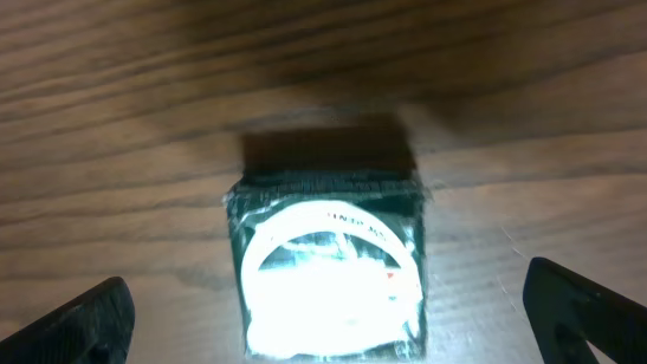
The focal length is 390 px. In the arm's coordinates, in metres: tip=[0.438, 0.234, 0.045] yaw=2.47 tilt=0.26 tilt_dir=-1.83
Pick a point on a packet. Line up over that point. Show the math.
Packet: at (328, 262)
Where the gripper would land: (326, 260)
Error right in the image ≈ 0.001 m
Error up in the image ≈ -0.001 m
Image right, in the arm's axes = (cos(yaw), sin(yaw)) = (cos(2.47), sin(2.47)) = (-0.783, 0.622)
Image up, in the arm's axes = (-sin(yaw), cos(yaw)) = (-0.622, -0.783)
Move = error right * image right + error up * image up = 0.001 * (-0.783, 0.622) + (-0.001) * (-0.622, -0.783) = (0.000, 0.001) m
Target = tip + move = (0.438, 0.234) + (0.000, 0.001) = (0.438, 0.235) m
Length of the move = sqrt(0.000^2 + 0.001^2) = 0.001 m
Lined up before moving (within 0.02 m)? 0.001 < 0.02, so yes
